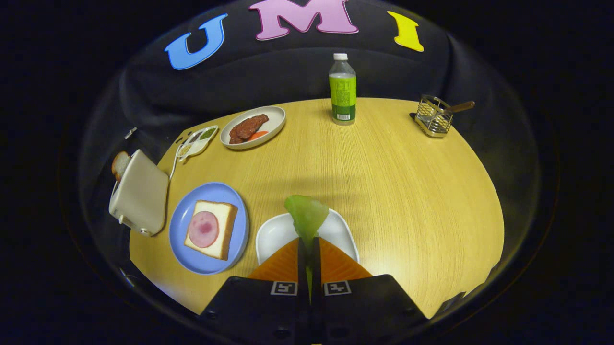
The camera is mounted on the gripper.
### How much is the distance from the spot at pixel (403, 263) to the blue plate at (184, 225) (cm)? Round it. Say it as you would aloud.
forty-one centimetres

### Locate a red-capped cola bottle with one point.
red-capped cola bottle not found

### Give the pixel coordinates of a white tray.
(275, 235)

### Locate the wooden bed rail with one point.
no wooden bed rail visible

### How much is the distance from the spot at pixel (391, 236) to the green-labelled bottle at (342, 91) (cm)? Round it. Say it as you would aloud.
thirty-four centimetres

### how much further back is the spot at pixel (311, 74) compared to the spot at pixel (366, 156)
Measure in cm. Round it. Say it as you would aloud.
sixteen centimetres

